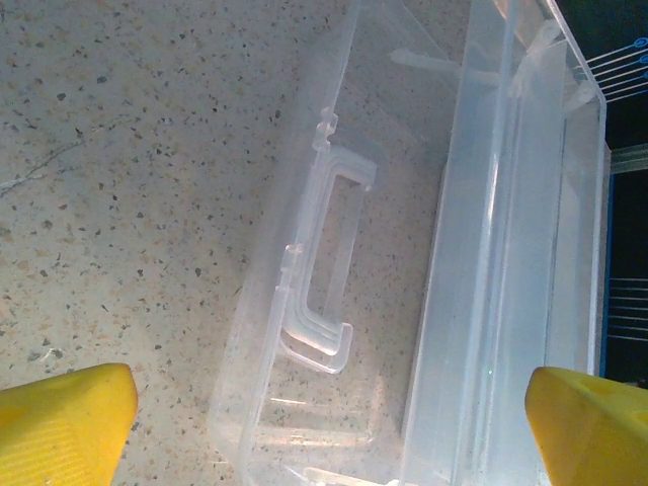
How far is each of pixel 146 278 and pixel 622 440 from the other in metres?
0.18

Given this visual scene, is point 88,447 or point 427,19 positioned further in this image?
point 427,19

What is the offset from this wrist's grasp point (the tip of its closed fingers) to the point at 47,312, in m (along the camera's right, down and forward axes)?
(-0.111, -0.007, 0.062)

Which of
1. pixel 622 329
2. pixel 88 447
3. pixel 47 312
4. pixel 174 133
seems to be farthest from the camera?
pixel 622 329

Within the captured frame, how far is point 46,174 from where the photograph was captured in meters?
0.16

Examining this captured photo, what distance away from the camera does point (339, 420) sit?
0.26 metres

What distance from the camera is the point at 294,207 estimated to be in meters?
0.24

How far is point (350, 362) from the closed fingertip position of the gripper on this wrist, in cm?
17.8

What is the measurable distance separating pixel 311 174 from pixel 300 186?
0.040 feet

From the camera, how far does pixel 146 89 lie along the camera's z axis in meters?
0.18

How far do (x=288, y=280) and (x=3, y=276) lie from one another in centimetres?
13.1

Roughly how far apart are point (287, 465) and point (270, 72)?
230 millimetres

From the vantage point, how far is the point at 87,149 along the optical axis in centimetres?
16.7

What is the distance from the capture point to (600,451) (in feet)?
0.23

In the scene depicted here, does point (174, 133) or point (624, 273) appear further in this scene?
point (624, 273)

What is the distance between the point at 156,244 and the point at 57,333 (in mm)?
53

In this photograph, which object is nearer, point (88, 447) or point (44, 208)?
point (88, 447)

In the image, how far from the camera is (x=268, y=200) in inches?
8.94

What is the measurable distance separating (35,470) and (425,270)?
295 millimetres

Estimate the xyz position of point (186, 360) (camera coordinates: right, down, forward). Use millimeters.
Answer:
(-67, 58, 191)

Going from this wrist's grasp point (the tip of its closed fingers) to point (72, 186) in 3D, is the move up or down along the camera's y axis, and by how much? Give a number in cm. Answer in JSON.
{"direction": "up", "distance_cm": 5.7}

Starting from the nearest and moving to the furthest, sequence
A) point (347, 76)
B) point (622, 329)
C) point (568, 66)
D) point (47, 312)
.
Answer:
point (47, 312) → point (568, 66) → point (347, 76) → point (622, 329)

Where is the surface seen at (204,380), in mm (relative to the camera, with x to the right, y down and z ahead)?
(-60, 69, 196)

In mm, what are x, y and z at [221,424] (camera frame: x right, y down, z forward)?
(-53, 93, 201)

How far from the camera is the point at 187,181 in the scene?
196mm

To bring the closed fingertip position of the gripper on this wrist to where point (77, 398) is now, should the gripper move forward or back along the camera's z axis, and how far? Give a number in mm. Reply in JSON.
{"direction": "back", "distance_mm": 19}

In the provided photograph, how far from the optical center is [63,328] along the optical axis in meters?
0.16
